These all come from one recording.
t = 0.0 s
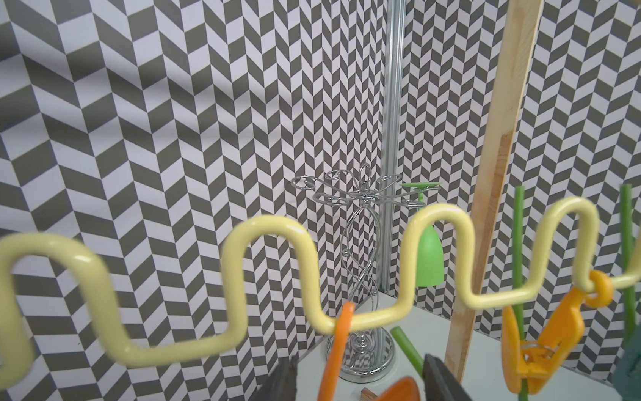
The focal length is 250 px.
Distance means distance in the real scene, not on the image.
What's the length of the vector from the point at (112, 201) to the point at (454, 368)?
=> 40.5 centimetres.
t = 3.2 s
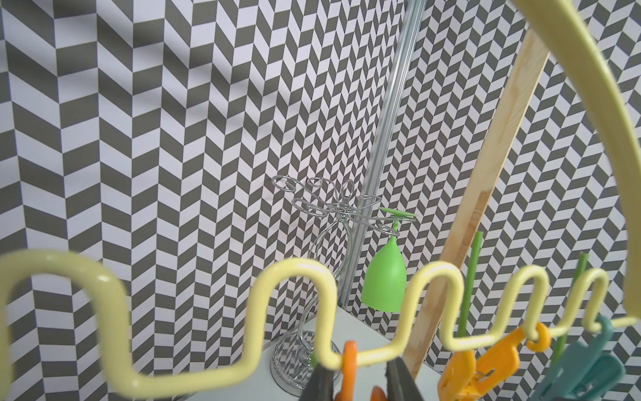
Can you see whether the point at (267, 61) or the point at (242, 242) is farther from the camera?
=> The point at (242, 242).
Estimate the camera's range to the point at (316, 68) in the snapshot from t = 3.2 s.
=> 42.1 centimetres.
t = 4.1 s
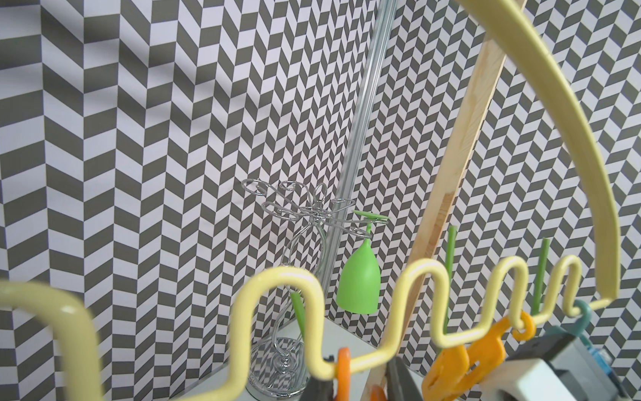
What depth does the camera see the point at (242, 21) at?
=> 34.9 centimetres.
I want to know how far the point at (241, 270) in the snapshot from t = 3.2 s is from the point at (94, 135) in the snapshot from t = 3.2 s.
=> 25.5 centimetres.
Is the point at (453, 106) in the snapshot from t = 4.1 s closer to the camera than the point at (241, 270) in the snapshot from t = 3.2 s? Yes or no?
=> No.
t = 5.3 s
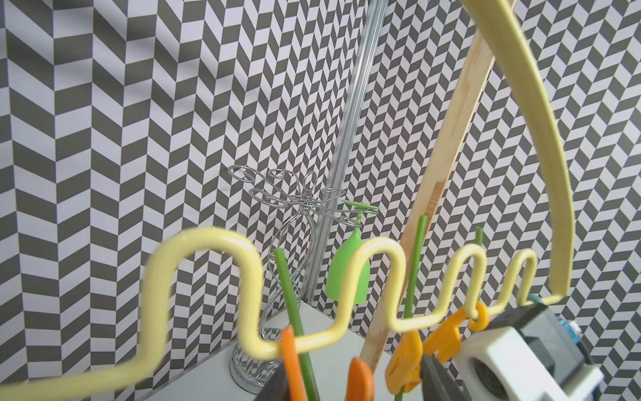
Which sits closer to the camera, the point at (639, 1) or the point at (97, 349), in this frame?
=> The point at (97, 349).
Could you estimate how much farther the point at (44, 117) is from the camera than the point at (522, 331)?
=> 14.9 centimetres.
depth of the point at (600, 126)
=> 42.0 centimetres.
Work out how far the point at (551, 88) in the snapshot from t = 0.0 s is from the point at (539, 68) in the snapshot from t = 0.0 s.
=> 3.8 centimetres.
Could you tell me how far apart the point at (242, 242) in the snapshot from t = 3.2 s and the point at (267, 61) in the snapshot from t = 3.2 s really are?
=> 25.3 centimetres.
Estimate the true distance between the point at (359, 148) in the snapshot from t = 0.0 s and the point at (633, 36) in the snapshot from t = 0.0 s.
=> 45.5 centimetres.
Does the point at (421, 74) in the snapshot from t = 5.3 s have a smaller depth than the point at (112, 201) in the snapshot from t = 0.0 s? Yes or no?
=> No.
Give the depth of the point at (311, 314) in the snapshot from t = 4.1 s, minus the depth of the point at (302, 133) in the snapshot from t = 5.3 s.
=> -44.3 centimetres.
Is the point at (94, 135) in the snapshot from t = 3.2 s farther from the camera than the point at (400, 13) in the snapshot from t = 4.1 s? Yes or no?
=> No.
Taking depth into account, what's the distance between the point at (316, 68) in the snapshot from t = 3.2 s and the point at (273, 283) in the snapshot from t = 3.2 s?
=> 41.2 centimetres.
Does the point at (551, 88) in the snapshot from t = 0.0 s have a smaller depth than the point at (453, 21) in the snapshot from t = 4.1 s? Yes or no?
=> Yes.
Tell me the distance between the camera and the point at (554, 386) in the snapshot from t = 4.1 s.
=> 9.4 centimetres.
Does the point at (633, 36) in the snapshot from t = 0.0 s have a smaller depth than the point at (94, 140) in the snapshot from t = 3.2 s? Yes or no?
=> No.
